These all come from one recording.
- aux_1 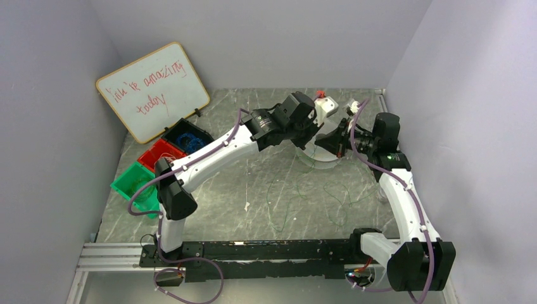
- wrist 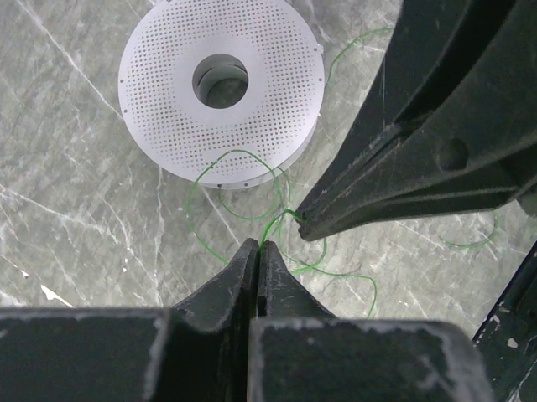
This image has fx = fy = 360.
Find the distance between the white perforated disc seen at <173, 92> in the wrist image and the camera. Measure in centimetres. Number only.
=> 35
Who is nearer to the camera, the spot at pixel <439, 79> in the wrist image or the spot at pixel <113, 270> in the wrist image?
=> spot at pixel <439, 79> in the wrist image
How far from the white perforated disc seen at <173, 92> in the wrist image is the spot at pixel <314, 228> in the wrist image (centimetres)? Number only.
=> 26
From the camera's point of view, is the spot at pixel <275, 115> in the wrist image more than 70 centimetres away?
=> No.
